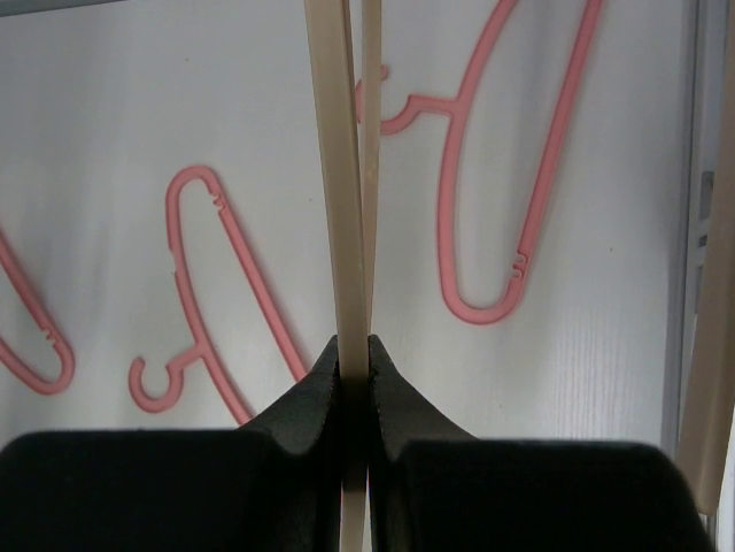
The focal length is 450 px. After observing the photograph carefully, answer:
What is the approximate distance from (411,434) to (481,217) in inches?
16.12

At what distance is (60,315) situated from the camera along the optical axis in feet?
1.968

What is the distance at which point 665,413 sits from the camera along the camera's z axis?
40.2cm

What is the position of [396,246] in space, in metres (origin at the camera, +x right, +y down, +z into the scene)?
(0.031, -0.035, 0.479)

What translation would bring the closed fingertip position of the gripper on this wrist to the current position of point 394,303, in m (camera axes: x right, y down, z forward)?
(0.032, 0.004, 0.327)

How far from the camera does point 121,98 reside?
23.49 inches

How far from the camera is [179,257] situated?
1.811 feet

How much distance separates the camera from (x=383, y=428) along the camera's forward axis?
3.01 inches

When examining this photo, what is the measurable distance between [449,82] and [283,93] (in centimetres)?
19.5

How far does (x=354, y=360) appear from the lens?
0.364 ft

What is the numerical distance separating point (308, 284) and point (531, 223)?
0.243 meters

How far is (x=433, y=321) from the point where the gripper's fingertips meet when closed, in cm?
32.4

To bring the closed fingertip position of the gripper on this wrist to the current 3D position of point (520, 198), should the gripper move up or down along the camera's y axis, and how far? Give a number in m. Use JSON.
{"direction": "up", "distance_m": 0.101}

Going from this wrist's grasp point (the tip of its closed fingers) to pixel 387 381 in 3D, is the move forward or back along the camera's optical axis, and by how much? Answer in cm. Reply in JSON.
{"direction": "back", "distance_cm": 4.8}

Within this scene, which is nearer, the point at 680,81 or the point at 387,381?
the point at 387,381

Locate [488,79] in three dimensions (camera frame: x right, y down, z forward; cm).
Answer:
(12.6, -20.7, 46.4)

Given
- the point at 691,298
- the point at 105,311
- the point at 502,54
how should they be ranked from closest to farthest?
the point at 691,298, the point at 502,54, the point at 105,311

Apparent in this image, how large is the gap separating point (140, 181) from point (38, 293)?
0.720ft

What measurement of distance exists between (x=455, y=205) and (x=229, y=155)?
0.280m

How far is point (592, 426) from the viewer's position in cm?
41.8

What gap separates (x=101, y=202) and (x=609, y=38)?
626 millimetres

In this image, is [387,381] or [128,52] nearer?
[387,381]

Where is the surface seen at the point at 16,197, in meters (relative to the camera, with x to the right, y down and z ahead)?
(-0.502, -0.118, 0.636)

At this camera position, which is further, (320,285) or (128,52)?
(128,52)

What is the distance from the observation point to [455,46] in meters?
0.477

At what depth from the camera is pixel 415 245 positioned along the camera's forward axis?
0.475 m

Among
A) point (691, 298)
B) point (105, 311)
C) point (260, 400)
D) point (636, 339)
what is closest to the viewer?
point (691, 298)
